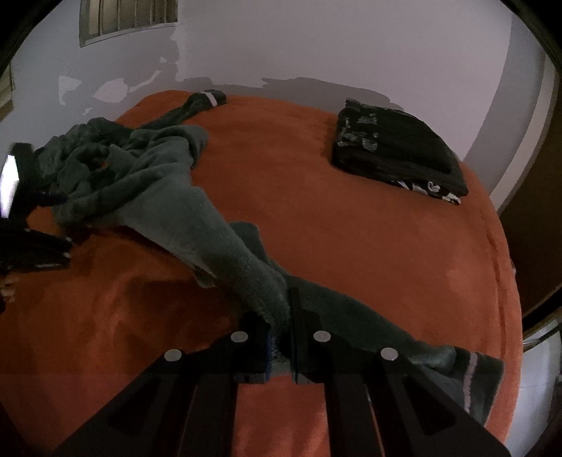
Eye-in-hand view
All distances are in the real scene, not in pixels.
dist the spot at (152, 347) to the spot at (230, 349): 19.9 centimetres
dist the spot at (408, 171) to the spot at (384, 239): 18.9 centimetres
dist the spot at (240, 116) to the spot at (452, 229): 62.1 centimetres
